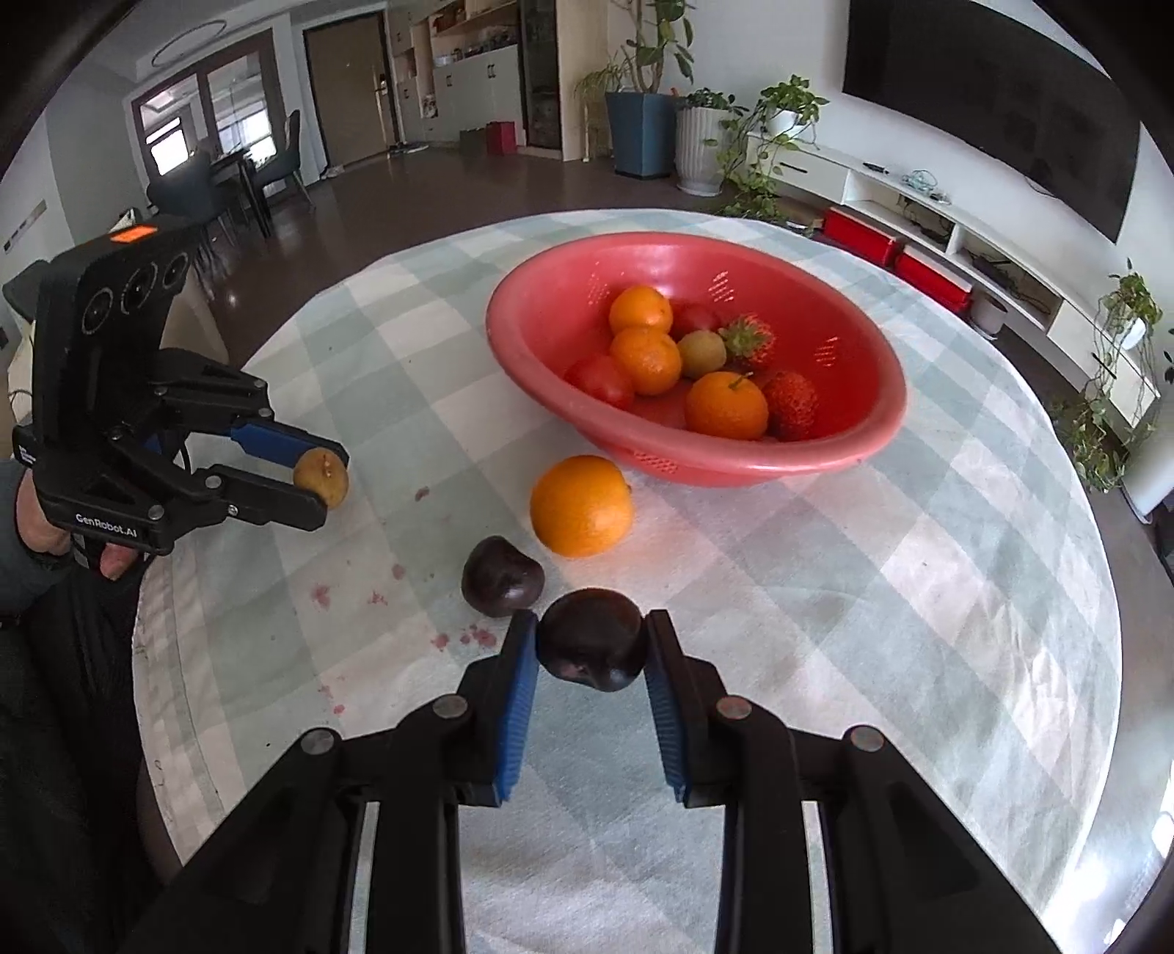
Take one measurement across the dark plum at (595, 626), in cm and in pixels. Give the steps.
Physical span ~ 2.6 cm
Edge pixels: (579, 683), (607, 589)
Span in pixels = sqrt((607 - 579)**2 + (683 - 589)**2) = 98 px
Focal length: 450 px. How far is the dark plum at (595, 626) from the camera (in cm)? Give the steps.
Distance from the camera = focal length * physical span / span in pixels = 450 * 2.6 / 98 = 11.9 cm
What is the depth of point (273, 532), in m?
0.186
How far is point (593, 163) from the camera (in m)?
2.286
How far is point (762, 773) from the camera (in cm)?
6.0
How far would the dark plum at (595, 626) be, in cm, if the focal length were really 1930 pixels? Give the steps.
Distance from the camera = focal length * physical span / span in pixels = 1930 * 2.6 / 98 = 51.2 cm
